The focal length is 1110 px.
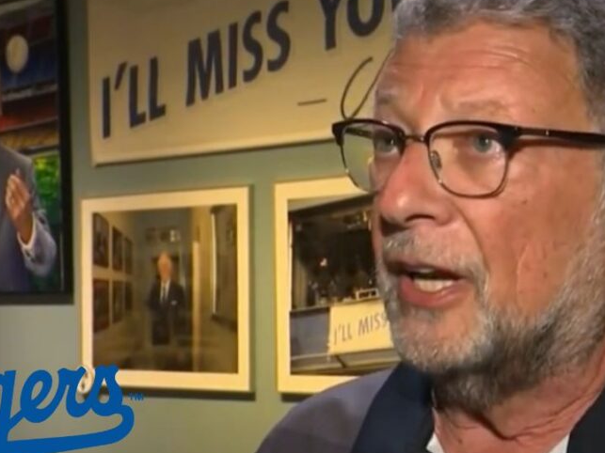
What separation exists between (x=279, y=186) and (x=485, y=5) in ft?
3.83

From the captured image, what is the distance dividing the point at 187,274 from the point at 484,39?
1.37 metres

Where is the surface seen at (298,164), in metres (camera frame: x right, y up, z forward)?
(-0.01, 0.11, 2.02)

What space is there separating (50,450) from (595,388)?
1680mm

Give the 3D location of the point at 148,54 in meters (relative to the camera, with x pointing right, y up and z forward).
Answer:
(-0.31, 0.35, 2.23)

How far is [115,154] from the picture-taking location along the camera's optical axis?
2.27 meters

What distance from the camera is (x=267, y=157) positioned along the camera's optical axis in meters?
2.06

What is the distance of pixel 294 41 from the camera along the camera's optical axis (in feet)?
6.64

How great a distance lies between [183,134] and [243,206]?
0.21 m

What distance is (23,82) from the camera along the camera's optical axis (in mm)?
2415

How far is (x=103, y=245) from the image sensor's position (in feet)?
7.48

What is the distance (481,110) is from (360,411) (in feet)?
1.15

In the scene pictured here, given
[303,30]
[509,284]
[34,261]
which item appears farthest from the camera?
[34,261]

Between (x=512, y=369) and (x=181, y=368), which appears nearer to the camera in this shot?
(x=512, y=369)

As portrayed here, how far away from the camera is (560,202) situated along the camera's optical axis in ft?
2.80

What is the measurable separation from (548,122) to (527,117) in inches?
0.7

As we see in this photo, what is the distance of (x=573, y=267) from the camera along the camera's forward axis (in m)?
0.87

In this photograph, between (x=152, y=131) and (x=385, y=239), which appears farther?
(x=152, y=131)

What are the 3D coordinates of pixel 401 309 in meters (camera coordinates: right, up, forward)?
(0.08, -0.07, 0.89)

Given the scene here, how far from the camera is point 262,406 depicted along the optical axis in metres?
2.06

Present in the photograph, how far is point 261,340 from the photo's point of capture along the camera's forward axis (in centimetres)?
206

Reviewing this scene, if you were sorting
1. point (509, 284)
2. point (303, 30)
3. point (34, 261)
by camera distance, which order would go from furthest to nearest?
point (34, 261), point (303, 30), point (509, 284)

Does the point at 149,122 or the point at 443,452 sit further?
the point at 149,122
